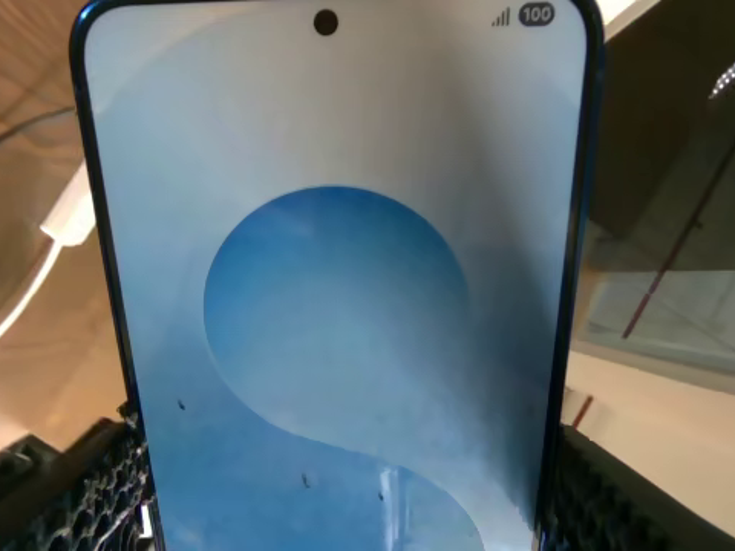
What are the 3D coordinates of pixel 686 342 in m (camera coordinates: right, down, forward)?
(1.311, 0.275, 2.078)

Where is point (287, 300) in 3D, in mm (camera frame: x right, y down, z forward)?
(-13, 4, 82)

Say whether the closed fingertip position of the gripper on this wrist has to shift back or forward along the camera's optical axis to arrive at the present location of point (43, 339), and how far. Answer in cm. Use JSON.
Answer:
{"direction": "forward", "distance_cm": 55.6}

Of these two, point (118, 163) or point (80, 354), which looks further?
point (80, 354)

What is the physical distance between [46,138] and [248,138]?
43.9 cm

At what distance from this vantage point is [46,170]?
17.42 inches

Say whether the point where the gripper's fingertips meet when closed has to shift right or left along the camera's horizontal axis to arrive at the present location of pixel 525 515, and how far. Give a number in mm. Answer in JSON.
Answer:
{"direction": "right", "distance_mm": 34}

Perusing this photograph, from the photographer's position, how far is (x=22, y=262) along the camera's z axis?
495 mm

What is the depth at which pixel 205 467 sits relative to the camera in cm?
9.0

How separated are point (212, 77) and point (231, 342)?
42mm

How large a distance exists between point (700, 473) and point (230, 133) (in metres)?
2.420

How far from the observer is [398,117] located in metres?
0.074

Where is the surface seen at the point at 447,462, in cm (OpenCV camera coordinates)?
(1.4, 3.4, 9.0)

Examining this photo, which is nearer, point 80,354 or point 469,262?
point 469,262

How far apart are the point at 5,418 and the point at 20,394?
0.138ft

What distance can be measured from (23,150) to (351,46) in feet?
1.422

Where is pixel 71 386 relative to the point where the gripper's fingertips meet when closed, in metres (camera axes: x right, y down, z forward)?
(-0.527, 0.166, 0.772)

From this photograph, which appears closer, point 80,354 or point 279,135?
point 279,135

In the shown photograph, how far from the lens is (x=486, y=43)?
0.233ft

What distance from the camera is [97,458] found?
2.95 inches

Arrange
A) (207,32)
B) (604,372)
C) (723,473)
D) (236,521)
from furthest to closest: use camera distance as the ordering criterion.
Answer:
(604,372) > (723,473) > (236,521) > (207,32)

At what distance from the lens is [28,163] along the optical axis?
41.0 cm

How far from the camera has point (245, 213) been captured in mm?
78

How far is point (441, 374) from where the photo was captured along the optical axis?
86mm

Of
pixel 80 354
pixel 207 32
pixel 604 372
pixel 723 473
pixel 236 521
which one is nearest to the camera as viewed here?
pixel 207 32

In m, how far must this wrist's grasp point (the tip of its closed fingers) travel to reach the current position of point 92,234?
0.627
